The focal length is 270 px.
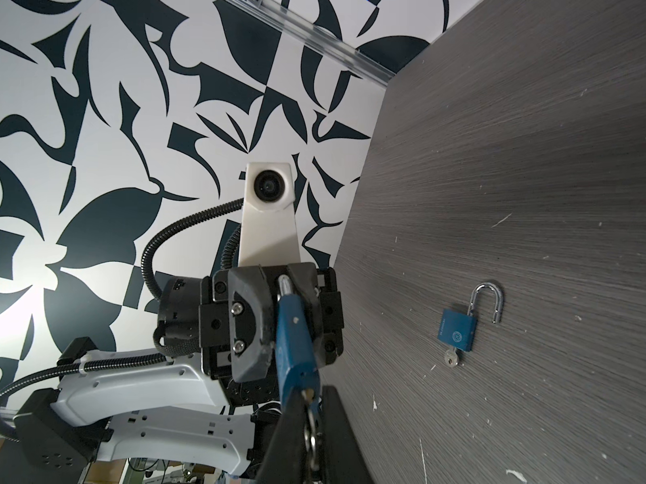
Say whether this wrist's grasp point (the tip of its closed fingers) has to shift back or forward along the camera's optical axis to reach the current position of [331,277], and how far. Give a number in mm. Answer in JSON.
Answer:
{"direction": "forward", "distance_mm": 118}

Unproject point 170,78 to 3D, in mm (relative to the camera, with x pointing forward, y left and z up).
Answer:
(622, 356, 355)

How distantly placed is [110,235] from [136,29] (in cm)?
43.7

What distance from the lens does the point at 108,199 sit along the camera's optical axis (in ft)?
1.99

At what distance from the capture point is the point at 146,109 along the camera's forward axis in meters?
0.61

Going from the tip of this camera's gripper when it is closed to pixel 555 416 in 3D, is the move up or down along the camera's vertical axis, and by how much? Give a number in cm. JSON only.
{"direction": "down", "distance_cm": 7.2}

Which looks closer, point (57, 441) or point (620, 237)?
point (620, 237)

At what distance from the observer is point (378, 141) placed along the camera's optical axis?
66.7 cm

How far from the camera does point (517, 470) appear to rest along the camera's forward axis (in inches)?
8.69

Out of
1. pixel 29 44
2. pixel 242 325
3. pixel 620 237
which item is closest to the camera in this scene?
pixel 242 325

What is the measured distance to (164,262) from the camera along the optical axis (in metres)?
0.65

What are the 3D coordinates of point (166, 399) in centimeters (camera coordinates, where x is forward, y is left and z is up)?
(29.8, 17.7, -16.6)

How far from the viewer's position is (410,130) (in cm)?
53.7

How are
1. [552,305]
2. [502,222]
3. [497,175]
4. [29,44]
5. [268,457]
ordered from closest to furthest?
1. [268,457]
2. [552,305]
3. [502,222]
4. [497,175]
5. [29,44]

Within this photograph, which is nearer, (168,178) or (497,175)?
(497,175)

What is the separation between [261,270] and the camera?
165mm

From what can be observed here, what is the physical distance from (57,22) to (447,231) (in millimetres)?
851

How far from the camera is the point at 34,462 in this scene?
30.8 cm

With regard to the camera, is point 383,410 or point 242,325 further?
point 383,410

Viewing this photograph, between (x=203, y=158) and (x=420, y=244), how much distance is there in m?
0.54

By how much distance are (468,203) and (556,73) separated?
5.68 inches

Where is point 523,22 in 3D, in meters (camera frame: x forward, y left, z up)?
(0.352, -0.251, 0.257)

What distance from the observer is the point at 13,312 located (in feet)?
1.88

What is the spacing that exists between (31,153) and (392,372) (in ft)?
2.68

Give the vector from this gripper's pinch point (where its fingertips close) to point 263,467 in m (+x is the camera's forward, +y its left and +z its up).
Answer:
(-0.032, 0.009, 0.003)

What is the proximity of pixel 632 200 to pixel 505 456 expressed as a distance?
21.2cm

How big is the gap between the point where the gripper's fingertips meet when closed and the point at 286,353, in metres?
0.02
